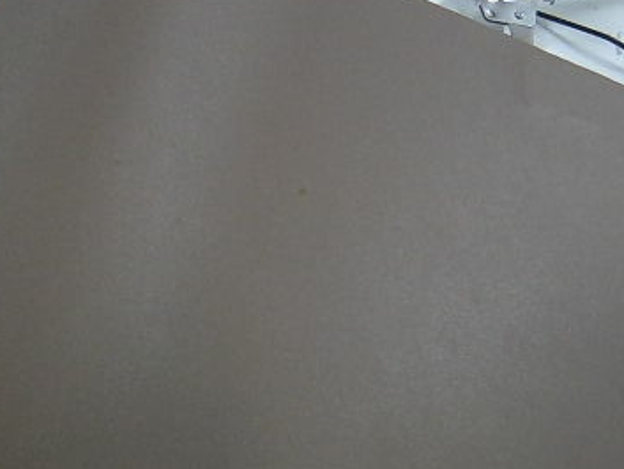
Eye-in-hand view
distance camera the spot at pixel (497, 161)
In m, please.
Around 0.321 m.
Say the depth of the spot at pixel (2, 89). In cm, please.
26.4 cm or so.
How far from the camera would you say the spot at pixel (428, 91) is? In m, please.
About 0.327 m from the camera.
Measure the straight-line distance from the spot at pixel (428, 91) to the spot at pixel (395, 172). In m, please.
Roughly 0.045 m in a straight line.
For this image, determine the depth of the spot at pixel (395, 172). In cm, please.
Roughly 30.1 cm from the viewpoint.
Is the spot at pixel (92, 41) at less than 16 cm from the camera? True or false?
false
